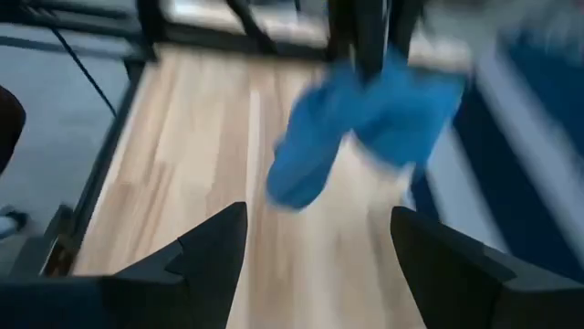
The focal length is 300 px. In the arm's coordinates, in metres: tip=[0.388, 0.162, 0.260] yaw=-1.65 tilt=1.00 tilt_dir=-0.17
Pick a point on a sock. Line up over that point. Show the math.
Sock: at (366, 128)
Going straight down, the gripper lands at: (267, 327)
Error right in the image: about 0.042 m
Error up in the image: about 0.085 m
Image right, in the arm's axes = (cos(yaw), sin(yaw)) = (cos(-1.65), sin(-1.65)) = (-0.079, -0.997)
Image up, in the arm's axes = (-sin(yaw), cos(yaw)) = (0.997, -0.079)
Move = error right * image right + error up * image up = 0.042 * (-0.079, -0.997) + 0.085 * (0.997, -0.079) = (0.081, -0.049) m
New position = tip + move = (0.388, 0.162) + (0.081, -0.049) = (0.469, 0.113) m
Distance to move = sqrt(0.081^2 + (-0.049)^2) = 0.095 m
Lined up already (within 0.02 m)? 0.095 >= 0.02, so no
